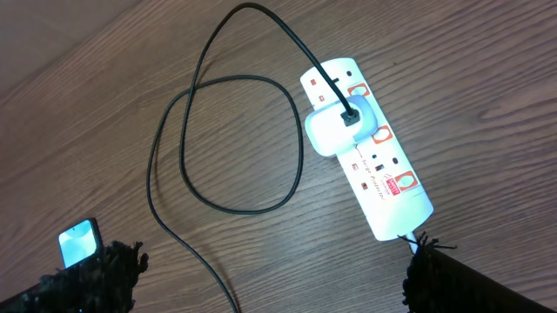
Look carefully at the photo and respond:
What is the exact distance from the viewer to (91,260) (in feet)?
0.244

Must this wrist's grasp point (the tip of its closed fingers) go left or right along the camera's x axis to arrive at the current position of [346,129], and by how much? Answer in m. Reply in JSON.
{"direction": "right", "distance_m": 0.070}

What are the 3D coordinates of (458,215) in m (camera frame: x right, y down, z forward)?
(0.190, 0.063, 0.292)

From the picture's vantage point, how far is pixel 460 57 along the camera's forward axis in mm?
306

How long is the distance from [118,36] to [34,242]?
373 millimetres

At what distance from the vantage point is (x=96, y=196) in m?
0.442

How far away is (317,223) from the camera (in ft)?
1.103

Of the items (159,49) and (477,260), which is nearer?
(477,260)

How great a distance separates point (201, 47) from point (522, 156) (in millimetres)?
410

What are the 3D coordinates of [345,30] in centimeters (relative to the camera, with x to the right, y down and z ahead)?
(8.5, -15.4, 34.9)

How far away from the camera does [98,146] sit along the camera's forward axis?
1.479 feet

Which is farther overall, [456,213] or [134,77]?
[134,77]

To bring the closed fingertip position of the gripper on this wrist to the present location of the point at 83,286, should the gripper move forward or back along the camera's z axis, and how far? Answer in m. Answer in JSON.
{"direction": "back", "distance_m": 0.026}

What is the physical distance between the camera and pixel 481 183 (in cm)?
28.9

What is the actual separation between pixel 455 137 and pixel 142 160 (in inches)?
16.21

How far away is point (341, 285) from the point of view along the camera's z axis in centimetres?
32.1

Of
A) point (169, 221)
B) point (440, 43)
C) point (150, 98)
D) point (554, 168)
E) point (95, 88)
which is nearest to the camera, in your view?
point (554, 168)

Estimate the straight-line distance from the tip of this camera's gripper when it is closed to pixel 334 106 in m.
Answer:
0.216

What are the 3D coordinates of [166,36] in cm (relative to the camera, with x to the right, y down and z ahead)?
(-16.8, -18.3, 43.1)

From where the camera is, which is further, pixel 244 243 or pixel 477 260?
pixel 244 243

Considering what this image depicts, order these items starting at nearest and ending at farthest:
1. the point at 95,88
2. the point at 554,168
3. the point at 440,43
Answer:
the point at 554,168
the point at 440,43
the point at 95,88

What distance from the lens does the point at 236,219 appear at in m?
0.368

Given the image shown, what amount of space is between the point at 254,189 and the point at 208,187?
0.221ft

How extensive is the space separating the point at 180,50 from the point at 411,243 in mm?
399

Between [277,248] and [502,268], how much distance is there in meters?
0.234

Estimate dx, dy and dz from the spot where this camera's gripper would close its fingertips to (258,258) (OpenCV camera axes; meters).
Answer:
(-0.022, 0.095, 0.259)

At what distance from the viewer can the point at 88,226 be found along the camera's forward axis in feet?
1.408
